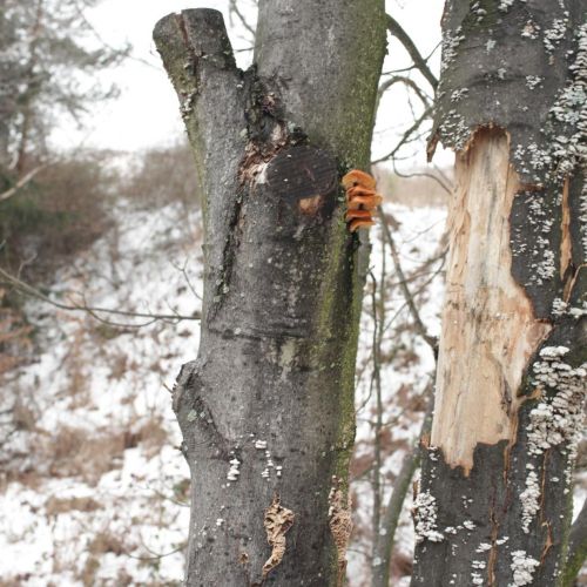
The cut branch stub at 304,179 has a width of 0.11 m.
In this image, the depth of the cut branch stub at 304,179 is roughly 1.37 m.
